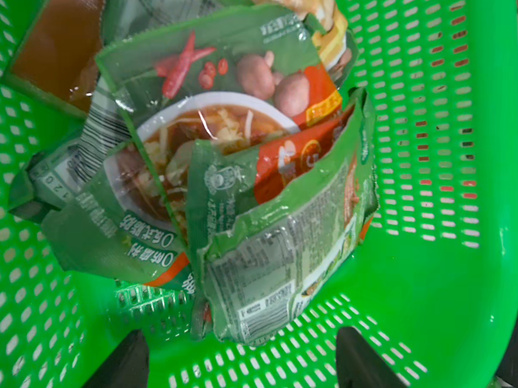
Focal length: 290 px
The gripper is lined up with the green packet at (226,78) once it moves 0.6 cm left and 7.0 cm up.
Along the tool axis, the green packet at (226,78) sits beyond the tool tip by 5.5 cm.
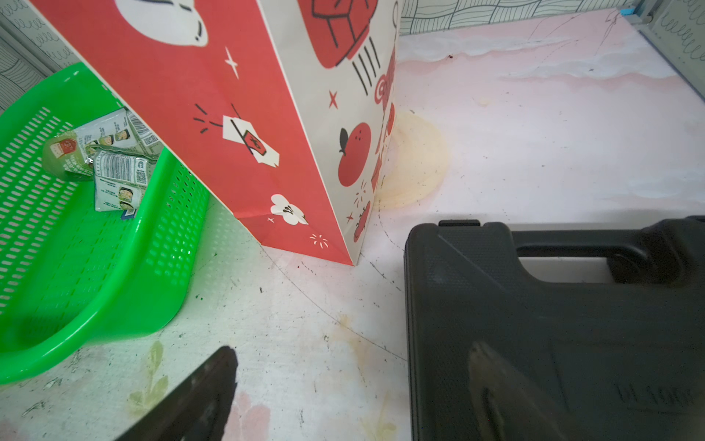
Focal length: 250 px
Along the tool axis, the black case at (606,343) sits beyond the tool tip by 2.6 cm.
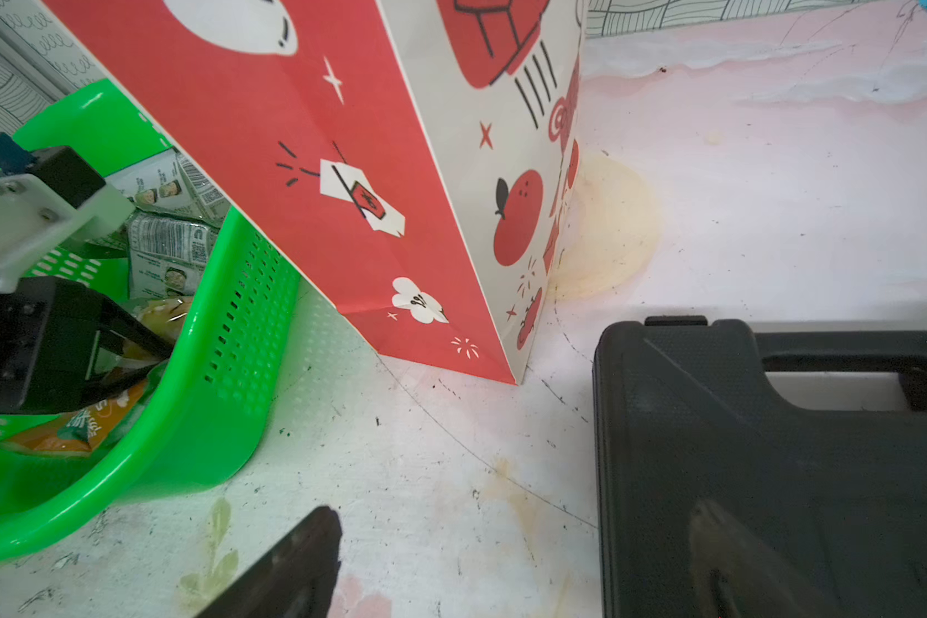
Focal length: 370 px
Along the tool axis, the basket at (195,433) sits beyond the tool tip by 7.6 cm.
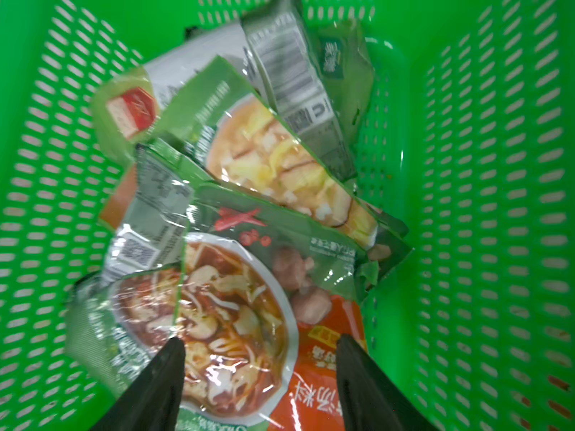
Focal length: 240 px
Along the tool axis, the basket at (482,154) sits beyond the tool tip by 5.2 cm.
